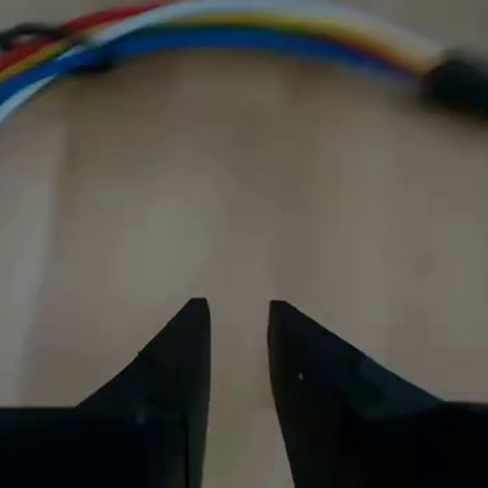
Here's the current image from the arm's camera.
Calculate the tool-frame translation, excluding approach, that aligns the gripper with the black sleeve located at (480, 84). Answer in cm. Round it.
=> right: 11cm, up: 5cm
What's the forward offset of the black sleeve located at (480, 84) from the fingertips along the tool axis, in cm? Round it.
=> approximately 9cm
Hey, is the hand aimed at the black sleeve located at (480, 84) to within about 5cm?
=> no
